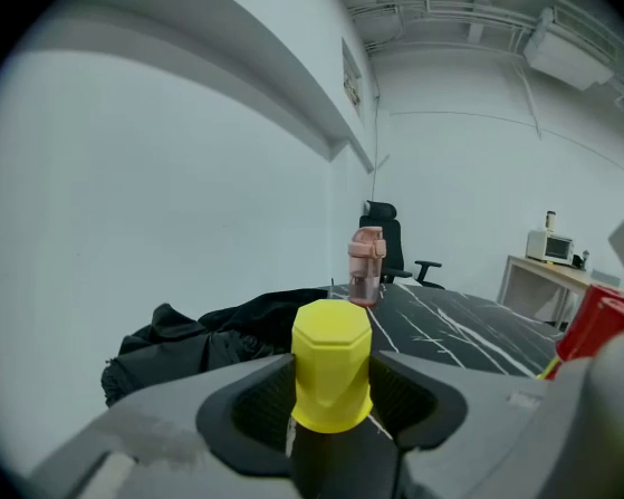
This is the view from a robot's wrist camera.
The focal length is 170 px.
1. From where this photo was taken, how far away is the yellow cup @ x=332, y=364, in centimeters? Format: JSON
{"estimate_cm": 9.0}
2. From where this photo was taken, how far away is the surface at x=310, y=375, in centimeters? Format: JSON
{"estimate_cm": 9.2}
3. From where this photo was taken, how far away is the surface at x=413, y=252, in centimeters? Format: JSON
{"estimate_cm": 145.9}
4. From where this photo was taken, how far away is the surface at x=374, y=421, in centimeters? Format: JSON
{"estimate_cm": 11.0}
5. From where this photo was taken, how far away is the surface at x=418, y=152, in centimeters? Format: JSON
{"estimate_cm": 131.8}
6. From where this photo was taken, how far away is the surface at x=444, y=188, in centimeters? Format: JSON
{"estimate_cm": 125.1}
